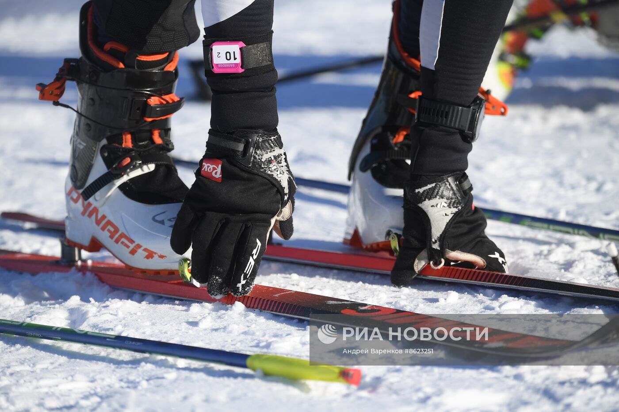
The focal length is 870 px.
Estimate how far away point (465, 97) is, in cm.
94.8
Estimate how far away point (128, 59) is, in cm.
103.2
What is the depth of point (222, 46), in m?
0.898
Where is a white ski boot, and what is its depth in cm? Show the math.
Location: (122, 153)
Edge pixels: (89, 3), (134, 268)
Span in pixels = sqrt((134 - 89)**2 + (268 - 3)**2) = 269 px
True span ~ 32.8 cm
Distance from the camera = focal length * true span / span in pixels = 870 * 32.8 / 269 = 106.1 cm
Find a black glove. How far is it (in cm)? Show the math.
Location: (234, 209)
Edge pixels: (208, 292), (259, 131)
Span in pixels = sqrt((259 - 208)**2 + (292 - 131)**2) = 169 px
True span ~ 18.1 cm
Distance from the camera = focal length * true span / span in pixels = 870 * 18.1 / 169 = 93.2 cm
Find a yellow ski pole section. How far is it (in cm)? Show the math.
Location: (303, 369)
Edge pixels: (247, 360), (360, 378)
Span in pixels = sqrt((360 - 247)**2 + (378 - 360)**2) = 114 px
True span ~ 10.6 cm
Distance from the camera = focal length * true span / span in pixels = 870 * 10.6 / 114 = 80.9 cm
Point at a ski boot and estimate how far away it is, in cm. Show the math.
Location: (383, 154)
Edge pixels: (366, 248), (396, 4)
Span in pixels = sqrt((396 - 366)**2 + (248 - 4)**2) = 246 px
True span ~ 31.7 cm
Distance from the camera = focal length * true span / span in pixels = 870 * 31.7 / 246 = 112.1 cm
